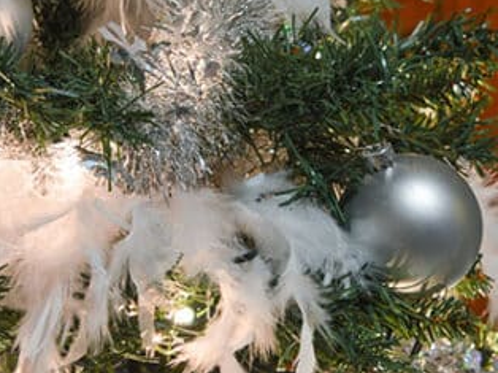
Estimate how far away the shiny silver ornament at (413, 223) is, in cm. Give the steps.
Edges: (413, 153), (413, 293)
Physical size: about 6.5 cm
Size in pixels = 293 - 153 = 140 px
Focal length: about 1910 px
Distance = focal length * physical size / size in pixels = 1910 * 6.5 / 140 = 88.7 cm
